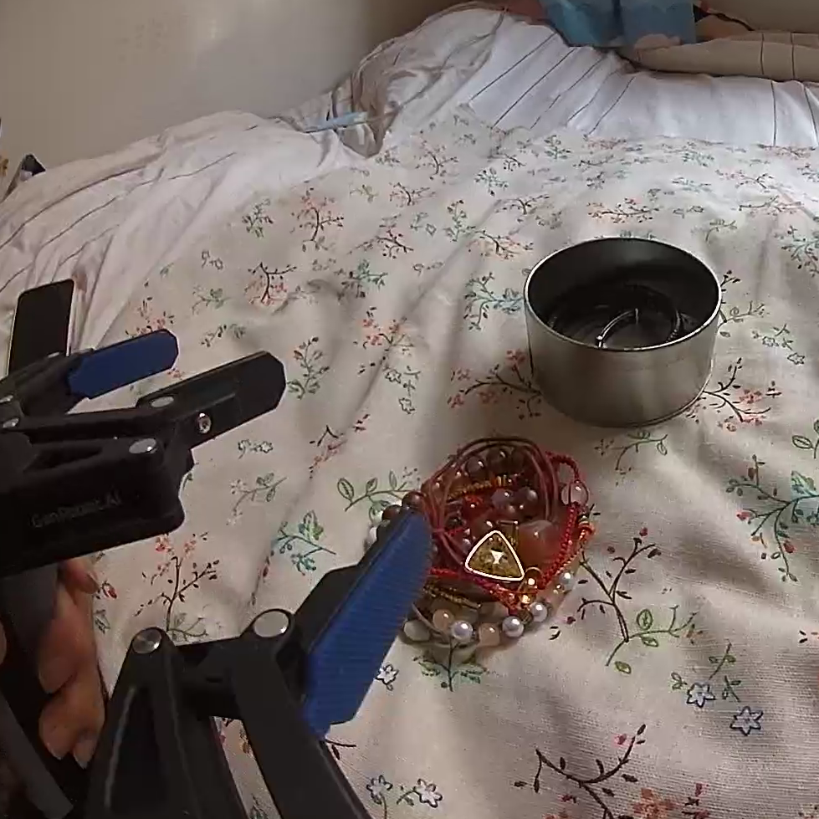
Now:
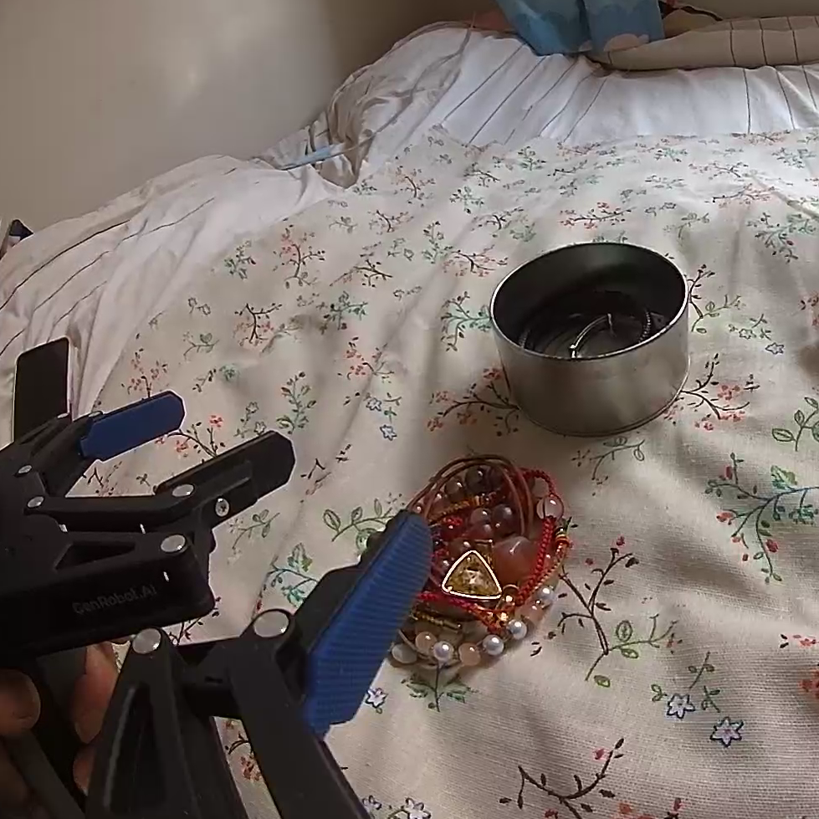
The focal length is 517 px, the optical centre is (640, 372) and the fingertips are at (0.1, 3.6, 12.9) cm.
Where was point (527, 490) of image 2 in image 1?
[552, 474]
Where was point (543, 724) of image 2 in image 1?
[563, 708]
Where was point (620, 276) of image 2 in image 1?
[652, 272]
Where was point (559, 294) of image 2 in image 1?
[589, 284]
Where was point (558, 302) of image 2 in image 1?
[586, 292]
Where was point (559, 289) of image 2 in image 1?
[589, 279]
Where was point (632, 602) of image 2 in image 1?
[652, 592]
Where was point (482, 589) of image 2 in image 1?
[504, 569]
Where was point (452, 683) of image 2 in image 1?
[467, 663]
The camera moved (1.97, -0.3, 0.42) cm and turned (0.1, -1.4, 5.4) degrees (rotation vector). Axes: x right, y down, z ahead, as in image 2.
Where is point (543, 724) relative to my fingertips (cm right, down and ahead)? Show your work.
In image 1: (563, 708)
Lens distortion: too large to triangulate
Depth by eye ~ 13.1 cm
Right of the camera ~ -3.0 cm
Down from the camera ~ 10.9 cm
From the fingertips = (right, down, depth) - fingertips = (-3.0, 10.9, 13.1) - (0.1, 3.6, 12.9) = (-3.1, 7.3, 0.2) cm
Between the fingers? no
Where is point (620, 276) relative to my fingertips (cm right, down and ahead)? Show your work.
In image 1: (652, 272)
Lens distortion: small
Corrected for the turn = (652, 272) rotated by (-0.1, 1.4, -5.4) degrees = (655, 272)
Shift in x = 655 - 620 = 35 px
Pixels from centre = 655 - 640 = 15 px
Depth = (focal length * move right - pixels from centre * move ahead) / shift = (517 * 1.97 - 15 * 0.42) / 35 = (1018.49 - 6.3) / 35 = 1012.19 / 35 = 28.9 cm
Right of the camera ~ -1.2 cm
Down from the camera ~ -5.5 cm
From the fingertips = (right, down, depth) - fingertips = (-1.2, -5.5, 28.9) - (0.1, 3.6, 12.9) = (-1.3, -9.1, 16.0) cm
Between the fingers? no
